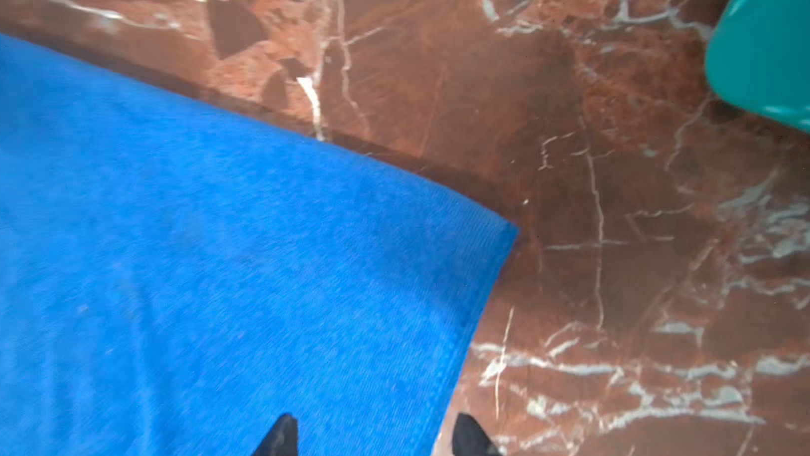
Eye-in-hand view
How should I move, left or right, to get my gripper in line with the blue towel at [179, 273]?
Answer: left
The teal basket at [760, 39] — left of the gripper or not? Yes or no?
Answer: no
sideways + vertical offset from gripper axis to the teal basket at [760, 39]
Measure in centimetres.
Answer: 10.7 centimetres to the right, then 9.1 centimetres up
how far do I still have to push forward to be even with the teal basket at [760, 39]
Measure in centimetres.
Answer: 4.1 centimetres
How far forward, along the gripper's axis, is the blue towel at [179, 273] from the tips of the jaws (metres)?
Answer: 0.072 metres
